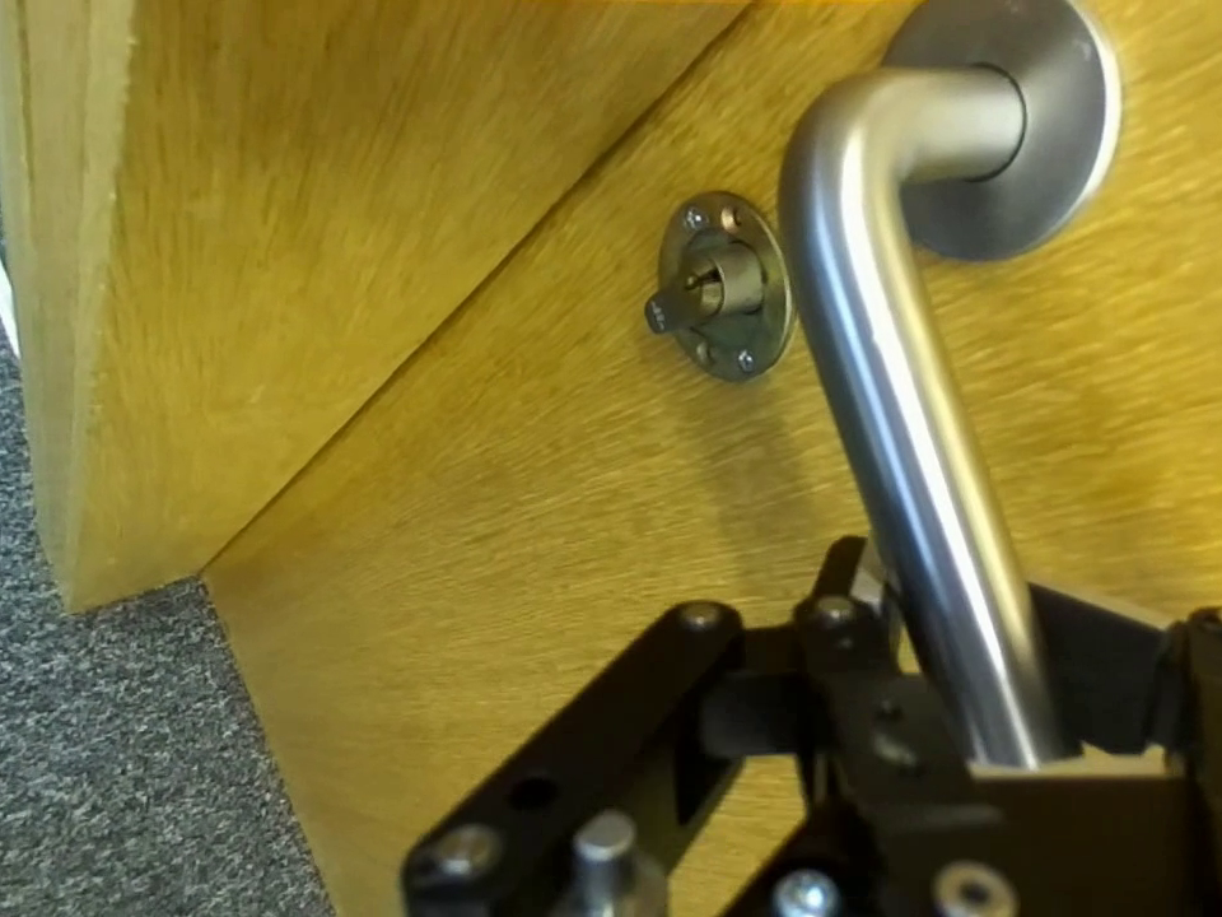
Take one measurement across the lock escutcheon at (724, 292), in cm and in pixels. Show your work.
Actual size ≈ 4.6 cm
Endpoints: (704, 369), (748, 202)
Apparent size = sqrt((748 - 704)^2 + (369 - 202)^2) = 173 px
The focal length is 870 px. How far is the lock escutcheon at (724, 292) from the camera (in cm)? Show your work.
Depth = focal length * actual size / apparent size = 870 * 4.6 / 173 = 23.1 cm
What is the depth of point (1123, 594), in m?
0.168
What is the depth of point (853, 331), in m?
0.122
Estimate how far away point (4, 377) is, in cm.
87.2
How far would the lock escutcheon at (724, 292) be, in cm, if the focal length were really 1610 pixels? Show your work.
Depth = focal length * actual size / apparent size = 1610 * 4.6 / 173 = 42.8 cm
